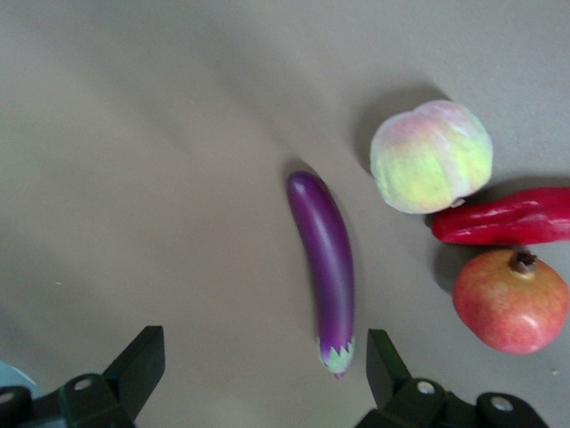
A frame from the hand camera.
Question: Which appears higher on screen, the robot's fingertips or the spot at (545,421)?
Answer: The robot's fingertips.

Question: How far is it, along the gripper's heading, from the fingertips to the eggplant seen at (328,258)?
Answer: 0.138m.

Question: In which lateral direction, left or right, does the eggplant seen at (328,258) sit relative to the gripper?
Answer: Right.

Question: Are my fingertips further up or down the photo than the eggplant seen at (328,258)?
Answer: Down.

